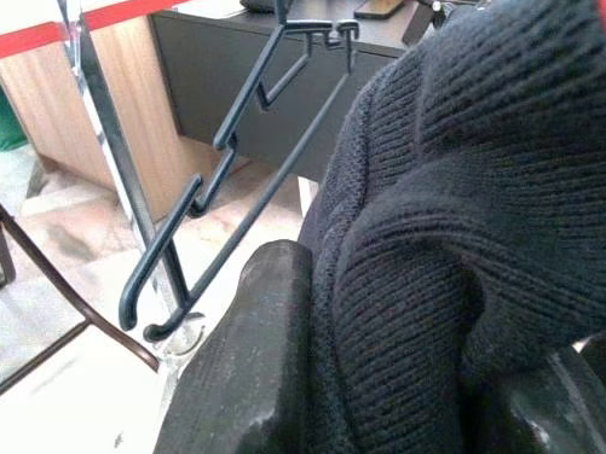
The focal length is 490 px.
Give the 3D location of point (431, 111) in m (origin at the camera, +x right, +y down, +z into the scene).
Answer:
(0.016, -0.014, 0.061)

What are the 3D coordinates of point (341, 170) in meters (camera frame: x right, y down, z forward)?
(0.007, -0.009, 0.081)

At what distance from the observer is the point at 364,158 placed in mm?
75

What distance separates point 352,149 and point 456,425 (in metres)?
0.043

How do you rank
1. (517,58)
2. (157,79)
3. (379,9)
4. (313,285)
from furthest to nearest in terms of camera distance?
(157,79)
(379,9)
(313,285)
(517,58)

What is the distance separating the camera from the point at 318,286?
0.072 metres

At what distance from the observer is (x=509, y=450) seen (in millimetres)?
55

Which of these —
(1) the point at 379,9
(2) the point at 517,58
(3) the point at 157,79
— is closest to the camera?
(2) the point at 517,58

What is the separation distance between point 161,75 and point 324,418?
3.954 feet

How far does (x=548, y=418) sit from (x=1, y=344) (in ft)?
3.855

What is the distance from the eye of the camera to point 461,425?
2.43 inches

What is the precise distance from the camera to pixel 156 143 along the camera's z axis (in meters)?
1.205

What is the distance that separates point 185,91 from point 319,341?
1.159 metres

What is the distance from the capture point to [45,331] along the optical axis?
103.9 centimetres

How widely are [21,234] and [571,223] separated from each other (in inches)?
38.03

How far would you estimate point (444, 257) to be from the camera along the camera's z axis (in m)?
0.058

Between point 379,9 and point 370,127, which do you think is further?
point 379,9

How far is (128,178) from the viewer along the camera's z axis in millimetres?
541

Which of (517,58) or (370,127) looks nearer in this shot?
(517,58)

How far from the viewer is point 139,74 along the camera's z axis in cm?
111.8

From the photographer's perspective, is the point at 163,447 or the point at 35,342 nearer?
the point at 163,447

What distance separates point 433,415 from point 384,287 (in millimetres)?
17

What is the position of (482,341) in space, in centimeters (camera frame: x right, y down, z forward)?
(2.2, 1.4, 5.7)
